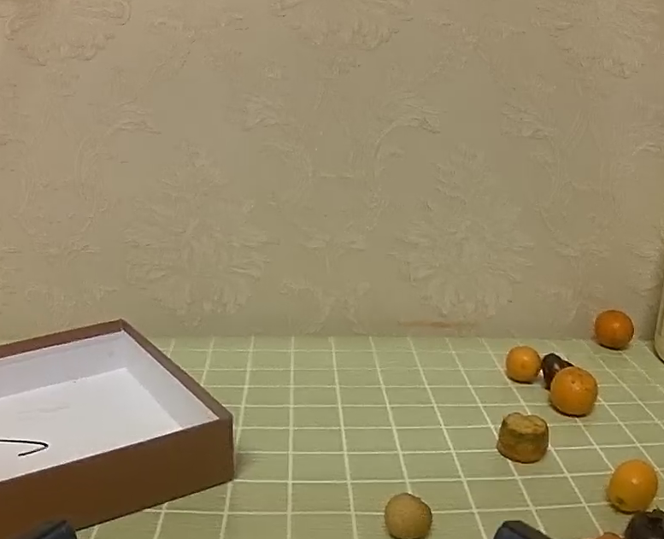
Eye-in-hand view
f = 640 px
Compute the depth of the spot at (17, 443) in camera coordinates. (in centimeters) Answer in JSON.
Answer: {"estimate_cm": 40.8}
the depth at the spot at (568, 281), in centimeters? Answer in JSON.
Answer: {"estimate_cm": 65.2}
Give the depth of the spot at (529, 57) relative to the camera. (in centimeters) Answer in JSON.
Answer: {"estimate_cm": 59.2}
What's the length of the vector from the spot at (572, 372) to the spot at (529, 57), in centimeters? Answer in JSON.
Answer: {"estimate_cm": 31.4}
